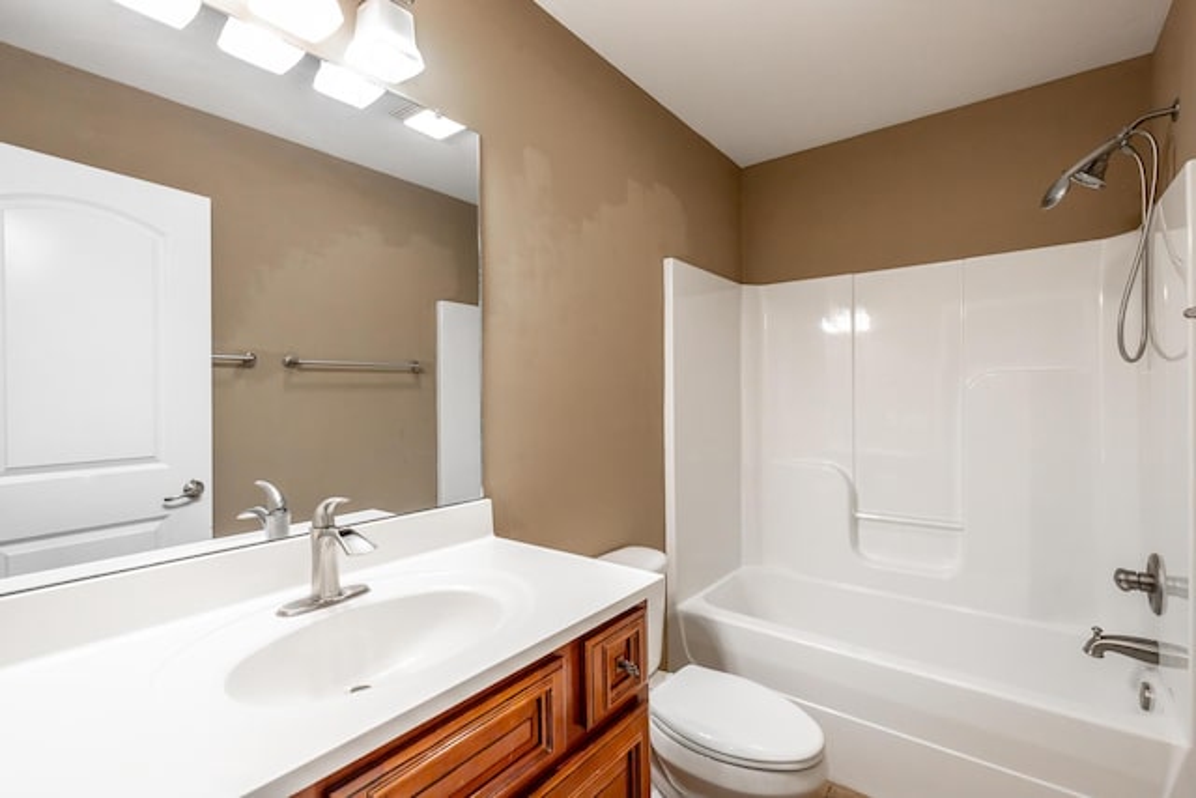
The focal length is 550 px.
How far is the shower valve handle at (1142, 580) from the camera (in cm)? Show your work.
Endpoints: (1155, 553), (1155, 615)
Real size ≈ 19.1 cm
Size in the image = 615 - 553 = 62 px
Distance = focal length * real size / size in the image = 550 * 19.1 / 62 = 169.4 cm
